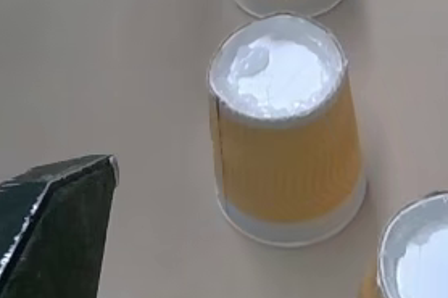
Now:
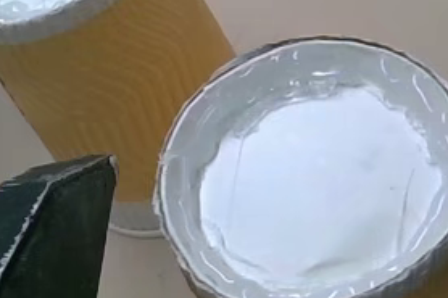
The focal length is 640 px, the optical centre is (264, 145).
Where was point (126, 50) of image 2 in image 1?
[314, 141]
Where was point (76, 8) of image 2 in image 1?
[297, 115]
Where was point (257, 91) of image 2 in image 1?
[427, 209]
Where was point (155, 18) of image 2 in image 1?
[335, 121]
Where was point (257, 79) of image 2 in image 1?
[427, 201]
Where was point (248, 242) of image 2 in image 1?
out of view
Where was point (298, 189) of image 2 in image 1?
out of view
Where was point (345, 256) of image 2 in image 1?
out of view
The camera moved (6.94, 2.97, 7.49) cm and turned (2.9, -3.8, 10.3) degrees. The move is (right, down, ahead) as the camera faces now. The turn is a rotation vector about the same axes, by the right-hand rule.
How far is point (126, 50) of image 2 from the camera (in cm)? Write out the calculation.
Same point in image 1: (314, 141)
Lens distortion: small
Corrected for the turn = (314, 141) rotated by (-2.9, 3.8, -10.3) degrees = (358, 161)
Shift in x = 358 − 126 = 232 px
Pixels from centre = 358 − 264 = 94 px
Depth = (focal length × move right − pixels from centre × move ahead) / shift = (640 × 6.94 − 94 × 7.49) / 232 = (4441.6 − 704.06) / 232 = 3737.54 / 232 = 16.1 cm
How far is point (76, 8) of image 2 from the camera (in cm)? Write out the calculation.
Same point in image 1: (297, 115)
Lens distortion: small
Corrected for the turn = (297, 115) rotated by (-2.9, 3.8, -10.3) degrees = (336, 138)
Shift in x = 336 − 76 = 260 px
Pixels from centre = 336 − 264 = 72 px
Depth = (focal length × move right − pixels from centre × move ahead) / shift = (640 × 6.94 − 72 × 7.49) / 260 = (4441.6 − 539.28) / 260 = 3902.32 / 260 = 15.0 cm
